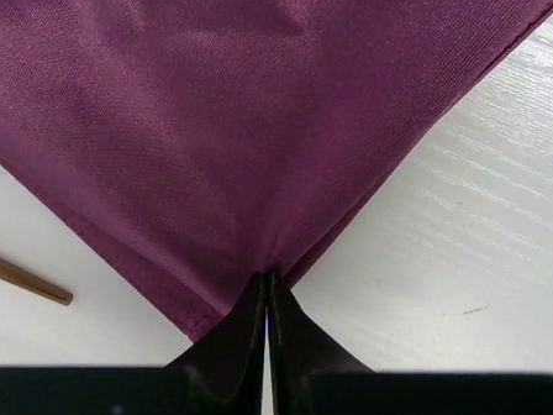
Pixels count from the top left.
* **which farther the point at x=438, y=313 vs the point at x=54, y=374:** point at x=438, y=313
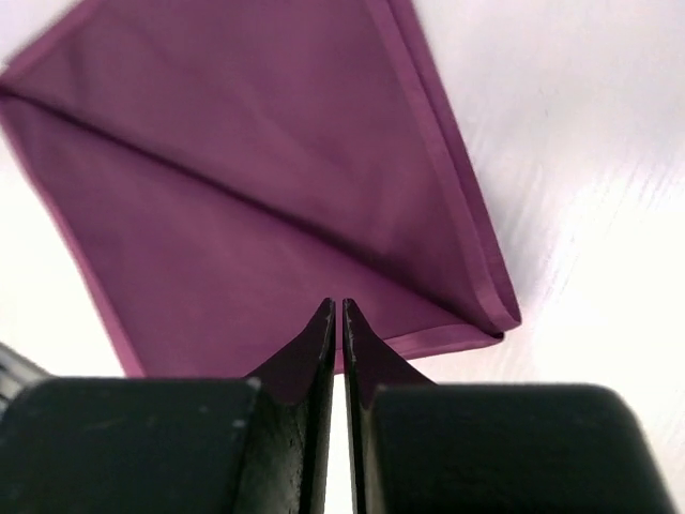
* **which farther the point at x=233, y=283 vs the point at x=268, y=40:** point at x=233, y=283
